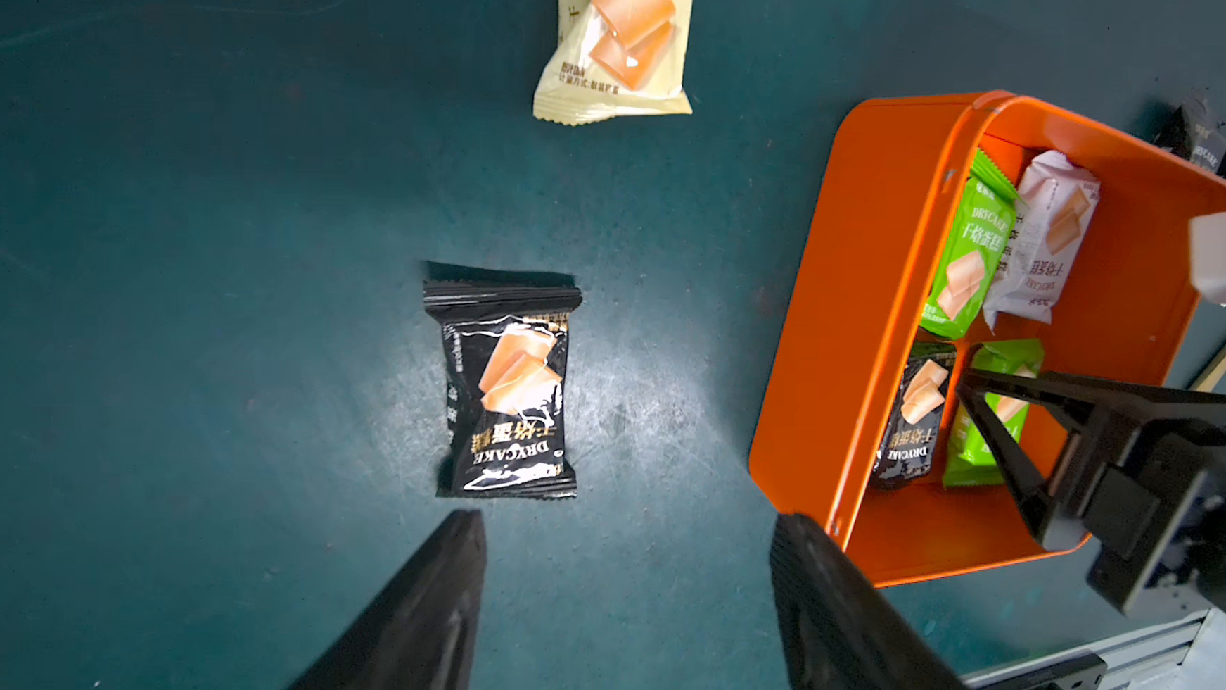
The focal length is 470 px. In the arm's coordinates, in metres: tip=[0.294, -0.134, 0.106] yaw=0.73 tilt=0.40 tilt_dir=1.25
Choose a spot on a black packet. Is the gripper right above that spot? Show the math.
Black packet: pixel (504, 324)
Where the gripper would land: (554, 369)
Gap right in the picture ≈ -0.015 m
Gap up in the picture ≈ 0.018 m
Picture right, in the arm's axes = (cos(yaw), sin(yaw)) = (cos(0.73), sin(0.73)) = (0.745, 0.667)
Picture up, in the arm's axes = (-sin(yaw), cos(yaw)) = (-0.667, 0.745)
Move = gap right × picture right + gap up × picture up = -0.015 × (0.745, 0.667) + 0.018 × (-0.667, 0.745) = (-0.023, 0.003) m
Target = tip + move = (0.294, -0.134) + (-0.023, 0.003) = (0.271, -0.131) m
Length of the move = √((-0.023)² + 0.003²) = 0.023 m
Lined up (within 0.02 m)? 0.023 ≥ 0.02, so no
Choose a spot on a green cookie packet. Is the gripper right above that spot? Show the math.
Green cookie packet: pixel (987, 212)
Where the gripper would land: (554, 369)
Gap right in the picture ≈ 0.204 m
Gap up in the picture ≈ 0.042 m
Picture right, in the arm's axes = (cos(yaw), sin(yaw)) = (cos(0.73), sin(0.73)) = (0.745, 0.667)
Picture up, in the arm's axes = (-sin(yaw), cos(yaw)) = (-0.667, 0.745)
Move = gap right × picture right + gap up × picture up = 0.204 × (0.745, 0.667) + 0.042 × (-0.667, 0.745) = (0.124, 0.167) m
Target = tip + move = (0.294, -0.134) + (0.124, 0.167) = (0.418, 0.033) m
Length of the move = √(0.124² + 0.167²) = 0.208 m
Lined up (within 0.02 m)? 0.208 ≥ 0.02, so no
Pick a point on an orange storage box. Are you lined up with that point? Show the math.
Orange storage box: pixel (921, 531)
Where the gripper would land: (554, 369)
Gap right in the picture ≈ 0.171 m
Gap up in the picture ≈ -0.101 m
Picture right, in the arm's axes = (cos(yaw), sin(yaw)) = (cos(0.73), sin(0.73)) = (0.745, 0.667)
Picture up, in the arm's axes = (-sin(yaw), cos(yaw)) = (-0.667, 0.745)
Move = gap right × picture right + gap up × picture up = 0.171 × (0.745, 0.667) + (-0.101) × (-0.667, 0.745) = (0.195, 0.039) m
Target = tip + move = (0.294, -0.134) + (0.195, 0.039) = (0.489, -0.095) m
Length of the move = √(0.195² + 0.039²) = 0.199 m
Lined up (within 0.02 m)? 0.199 ≥ 0.02, so no
